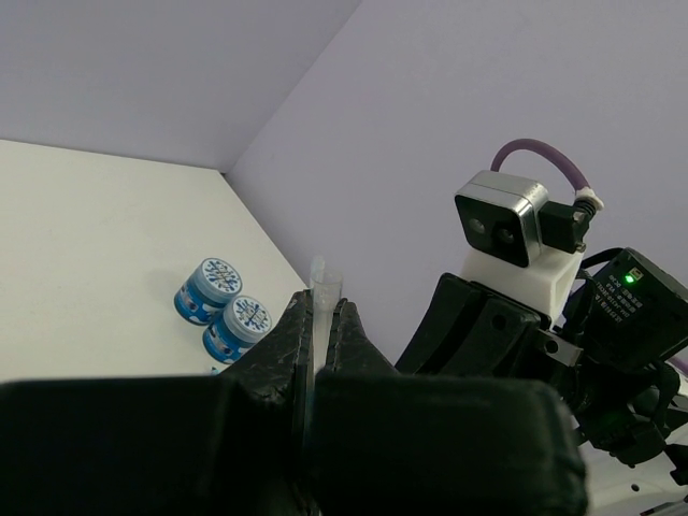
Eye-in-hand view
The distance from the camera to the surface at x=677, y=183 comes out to 611 mm.
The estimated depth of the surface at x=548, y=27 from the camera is 664 mm.
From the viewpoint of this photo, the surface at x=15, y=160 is 535 mm away.
